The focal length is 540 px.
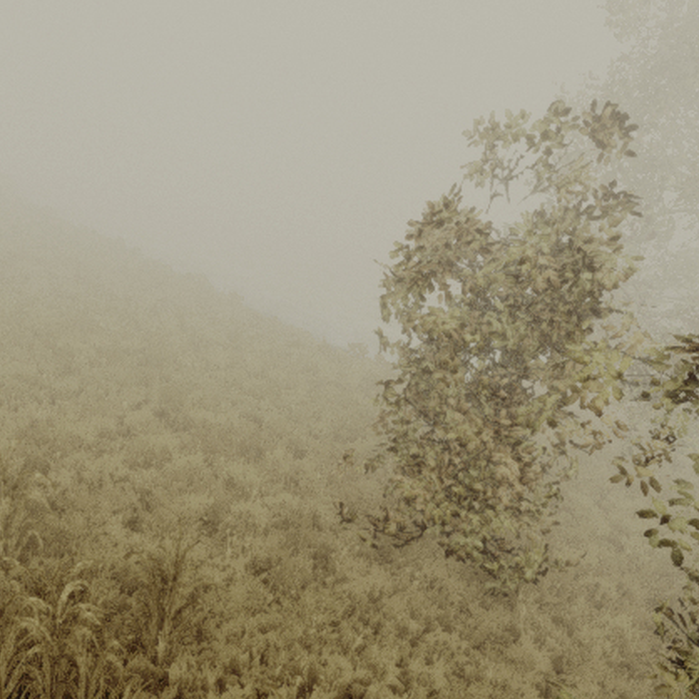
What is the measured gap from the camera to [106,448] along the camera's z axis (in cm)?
820

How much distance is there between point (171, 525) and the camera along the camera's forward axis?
21.5 ft

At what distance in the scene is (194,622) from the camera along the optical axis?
215 inches

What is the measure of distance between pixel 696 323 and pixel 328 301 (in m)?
15.7

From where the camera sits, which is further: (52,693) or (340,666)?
(340,666)

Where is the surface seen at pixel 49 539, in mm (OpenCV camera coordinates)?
(-3384, 2136, 5564)

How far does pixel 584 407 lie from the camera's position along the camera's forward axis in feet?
11.8

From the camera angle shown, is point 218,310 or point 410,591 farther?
point 218,310

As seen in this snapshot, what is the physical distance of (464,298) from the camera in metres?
6.28

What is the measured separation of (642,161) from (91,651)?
18.0 m

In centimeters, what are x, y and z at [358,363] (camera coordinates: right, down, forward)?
(21, 45, 1572)

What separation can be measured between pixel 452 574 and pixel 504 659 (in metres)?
1.51

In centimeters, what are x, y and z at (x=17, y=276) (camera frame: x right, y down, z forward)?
(-980, -214, 1503)

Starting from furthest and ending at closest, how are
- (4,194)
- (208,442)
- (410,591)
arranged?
(4,194), (208,442), (410,591)

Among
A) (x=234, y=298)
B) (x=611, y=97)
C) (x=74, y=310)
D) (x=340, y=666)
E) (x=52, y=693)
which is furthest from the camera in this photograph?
(x=234, y=298)

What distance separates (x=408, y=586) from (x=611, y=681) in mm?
2557

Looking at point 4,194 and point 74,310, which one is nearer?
point 74,310

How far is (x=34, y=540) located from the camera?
5569 mm

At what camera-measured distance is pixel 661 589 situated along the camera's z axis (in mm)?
8536
